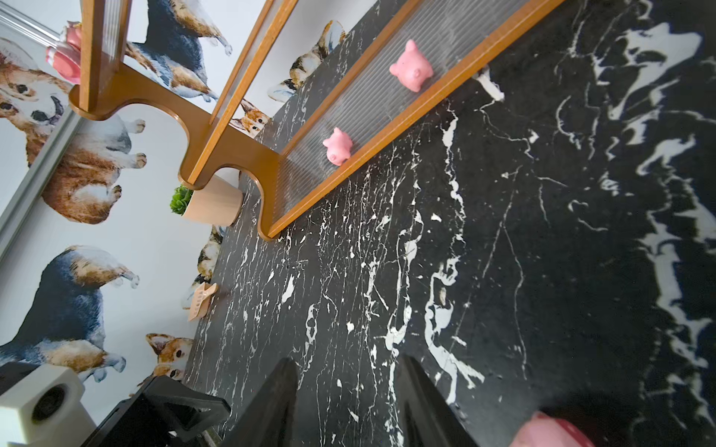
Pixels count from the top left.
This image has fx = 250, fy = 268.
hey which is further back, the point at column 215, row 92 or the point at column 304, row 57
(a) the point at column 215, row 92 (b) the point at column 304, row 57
a
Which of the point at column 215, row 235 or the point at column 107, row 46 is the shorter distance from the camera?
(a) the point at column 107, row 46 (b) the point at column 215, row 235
a
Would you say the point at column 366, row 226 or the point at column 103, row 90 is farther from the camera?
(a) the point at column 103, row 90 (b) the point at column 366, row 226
a
